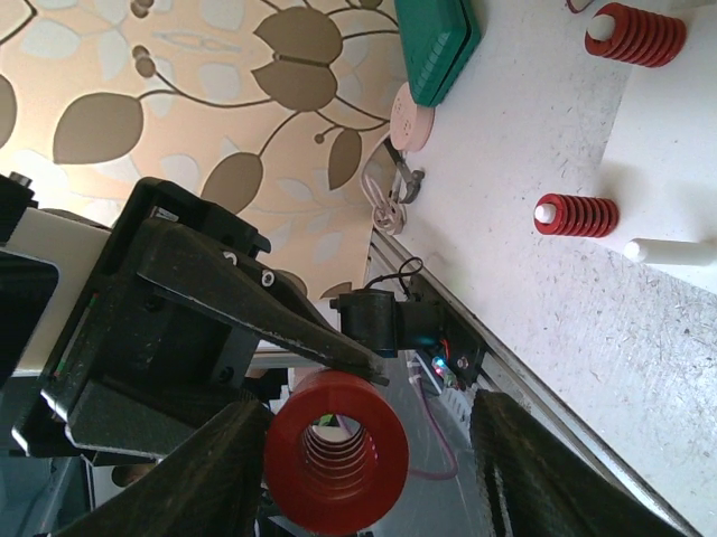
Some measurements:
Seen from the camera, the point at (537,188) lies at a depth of 16.2 in.
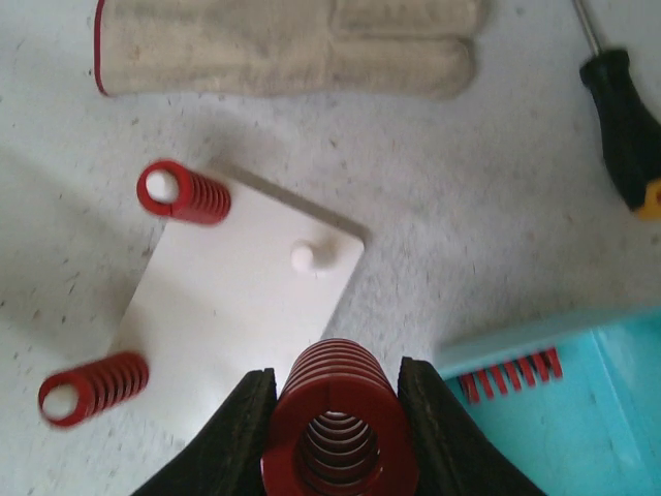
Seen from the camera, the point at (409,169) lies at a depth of 9.8 in.
